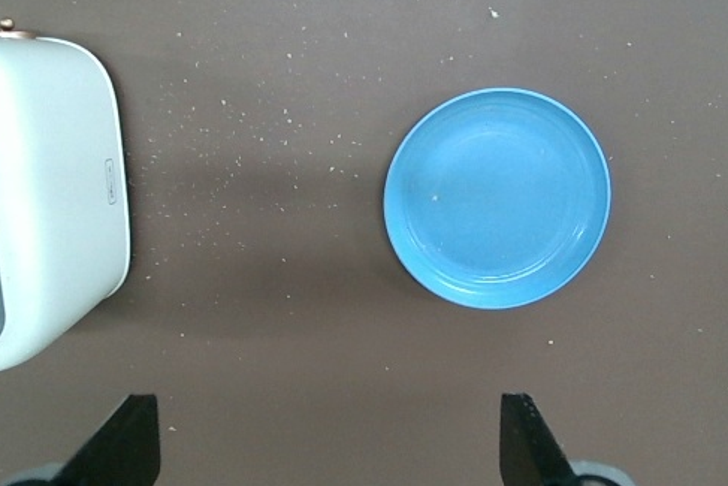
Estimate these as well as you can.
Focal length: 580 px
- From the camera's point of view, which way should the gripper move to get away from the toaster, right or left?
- Right.
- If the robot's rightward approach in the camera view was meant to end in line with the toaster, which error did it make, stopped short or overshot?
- Overshot.
